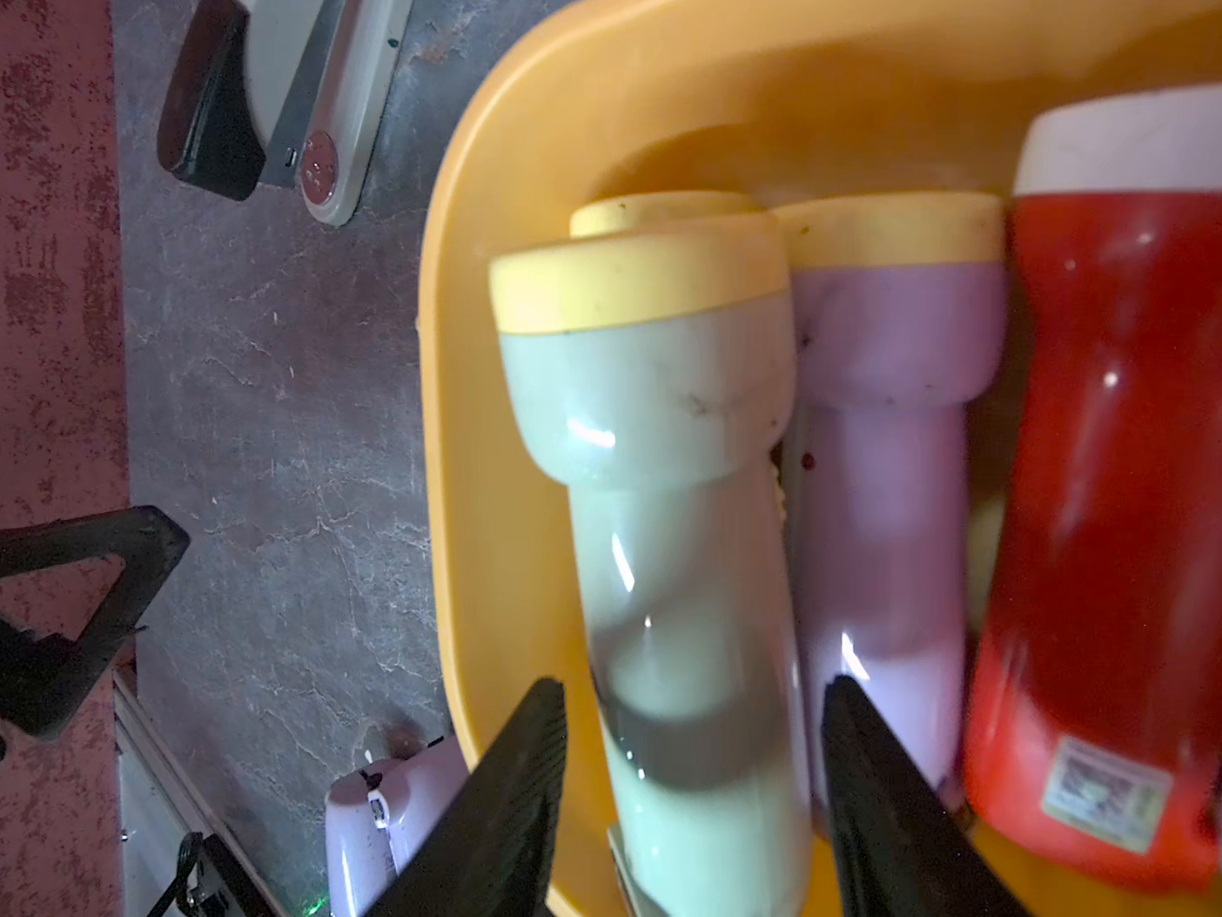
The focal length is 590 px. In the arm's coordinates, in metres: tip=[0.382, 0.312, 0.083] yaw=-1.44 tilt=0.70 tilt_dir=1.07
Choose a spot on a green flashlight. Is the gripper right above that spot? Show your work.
Green flashlight: at (674, 506)
Going straight down, the gripper lands at: (688, 718)
Offset right in the picture ~ 0.004 m
Offset up in the picture ~ 0.035 m
Picture right, in the arm's axes = (cos(yaw), sin(yaw)) = (cos(-1.44), sin(-1.44)) = (0.130, -0.991)
Picture up, in the arm's axes = (-sin(yaw), cos(yaw)) = (0.991, 0.130)
Move = offset right * picture right + offset up * picture up = 0.004 * (0.130, -0.991) + 0.035 * (0.991, 0.130) = (0.035, 0.001) m
Target = tip + move = (0.382, 0.312) + (0.035, 0.001) = (0.417, 0.313) m
Distance to move = sqrt(0.035**2 + 0.001**2) = 0.035 m
Lined up (within 0.02 m)? 0.035 >= 0.02, so no
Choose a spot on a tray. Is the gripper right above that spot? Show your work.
Tray: at (763, 53)
Going straight down, the gripper lands at: (688, 718)
Offset right in the picture ~ 0.003 m
Offset up in the picture ~ 0.102 m
Picture right, in the arm's axes = (cos(yaw), sin(yaw)) = (cos(-1.44), sin(-1.44)) = (0.130, -0.991)
Picture up, in the arm's axes = (-sin(yaw), cos(yaw)) = (0.991, 0.130)
Move = offset right * picture right + offset up * picture up = 0.003 * (0.130, -0.991) + 0.102 * (0.991, 0.130) = (0.101, 0.010) m
Target = tip + move = (0.382, 0.312) + (0.101, 0.010) = (0.483, 0.322) m
Distance to move = sqrt(0.101**2 + 0.010**2) = 0.101 m
Lined up (within 0.02 m)? 0.101 >= 0.02, so no
